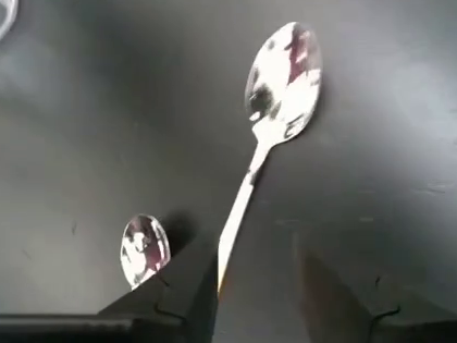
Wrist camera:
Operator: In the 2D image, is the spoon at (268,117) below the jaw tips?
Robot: no
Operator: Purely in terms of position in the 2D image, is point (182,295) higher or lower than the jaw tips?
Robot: lower
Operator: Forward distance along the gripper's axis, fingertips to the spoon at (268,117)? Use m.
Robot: 0.078 m
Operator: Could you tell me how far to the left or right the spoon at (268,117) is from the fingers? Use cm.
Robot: 1.2 cm to the right
